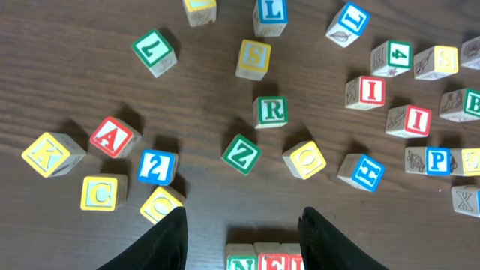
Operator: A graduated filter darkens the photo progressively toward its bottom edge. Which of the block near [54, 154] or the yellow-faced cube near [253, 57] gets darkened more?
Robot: the block
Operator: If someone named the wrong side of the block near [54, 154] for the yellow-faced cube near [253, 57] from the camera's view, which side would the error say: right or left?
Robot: left
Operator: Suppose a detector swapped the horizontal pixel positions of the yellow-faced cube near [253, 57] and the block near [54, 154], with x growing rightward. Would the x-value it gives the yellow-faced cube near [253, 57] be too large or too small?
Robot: too small
